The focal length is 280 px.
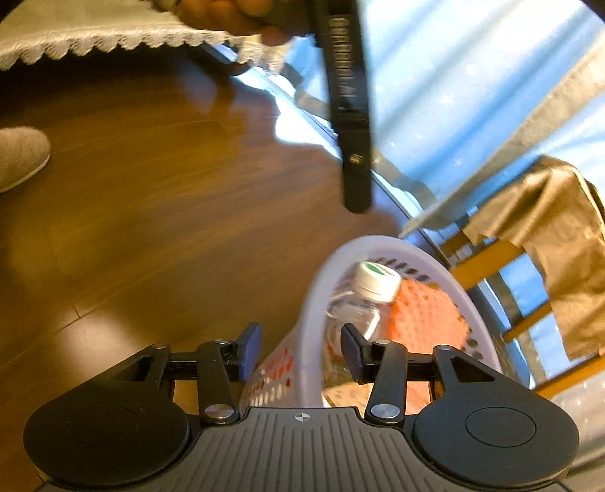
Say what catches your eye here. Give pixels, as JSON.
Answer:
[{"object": "grey slipper", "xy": [19, 155]}]

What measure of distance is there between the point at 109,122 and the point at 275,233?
374 mm

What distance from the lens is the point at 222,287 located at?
1.079ft

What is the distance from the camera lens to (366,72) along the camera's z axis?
0.288ft

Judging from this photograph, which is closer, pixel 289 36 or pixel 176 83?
pixel 289 36

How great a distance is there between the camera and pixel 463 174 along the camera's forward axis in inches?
22.58

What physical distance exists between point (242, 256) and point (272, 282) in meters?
0.05

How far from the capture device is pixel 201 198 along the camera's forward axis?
0.39 metres

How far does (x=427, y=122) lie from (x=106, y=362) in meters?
0.73

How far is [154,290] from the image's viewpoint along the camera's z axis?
28.6cm

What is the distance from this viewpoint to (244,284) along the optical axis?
0.34m

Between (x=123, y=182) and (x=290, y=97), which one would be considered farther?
(x=290, y=97)

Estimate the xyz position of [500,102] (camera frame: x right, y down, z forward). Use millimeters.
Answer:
(468, -349, 432)

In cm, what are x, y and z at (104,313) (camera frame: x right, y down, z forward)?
(-20.5, 6.2, 24.8)

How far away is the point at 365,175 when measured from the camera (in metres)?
0.14

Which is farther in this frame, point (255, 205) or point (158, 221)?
point (255, 205)

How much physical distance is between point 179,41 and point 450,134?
638 millimetres

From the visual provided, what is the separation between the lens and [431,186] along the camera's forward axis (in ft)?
2.17
